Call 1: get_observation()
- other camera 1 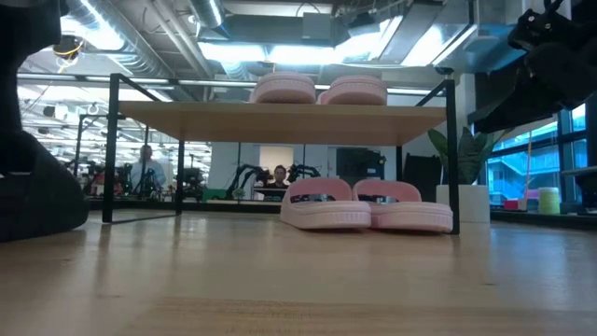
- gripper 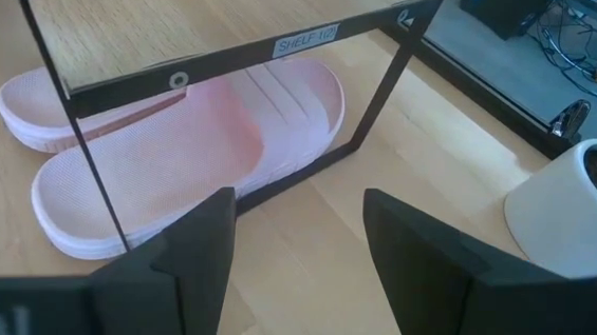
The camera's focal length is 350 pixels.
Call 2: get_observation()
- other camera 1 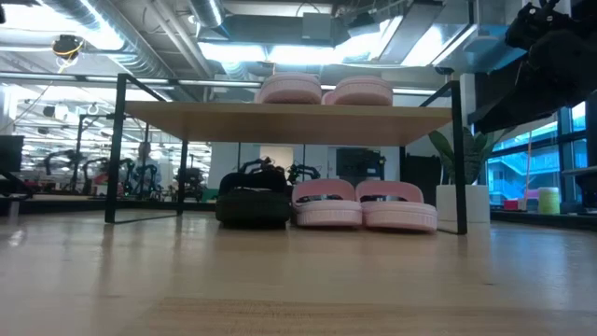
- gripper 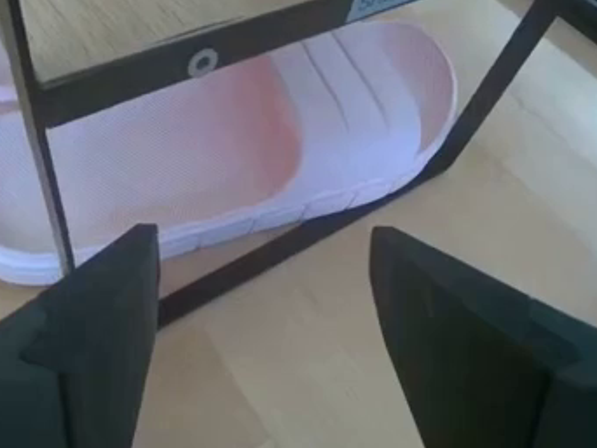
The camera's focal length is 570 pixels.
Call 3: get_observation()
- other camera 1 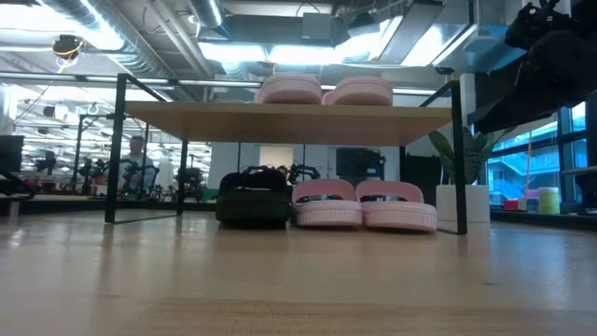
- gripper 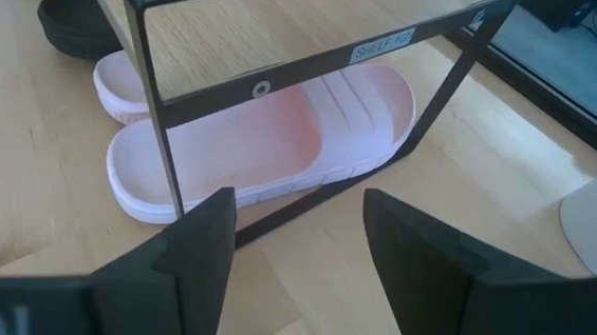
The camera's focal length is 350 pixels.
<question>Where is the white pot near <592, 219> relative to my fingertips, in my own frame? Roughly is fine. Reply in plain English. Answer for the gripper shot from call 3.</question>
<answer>The three-part move needed to put the fingertips on the white pot near <592, 219> is 22 centimeters right, 8 centimeters down and 12 centimeters forward.</answer>
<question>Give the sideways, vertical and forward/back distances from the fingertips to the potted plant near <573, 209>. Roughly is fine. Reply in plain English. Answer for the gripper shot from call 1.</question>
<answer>The hand-frame displacement from the fingertips to the potted plant near <573, 209> is 19 centimeters right, 7 centimeters down and 11 centimeters forward.</answer>
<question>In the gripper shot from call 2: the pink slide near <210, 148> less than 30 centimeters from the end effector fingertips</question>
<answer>yes</answer>
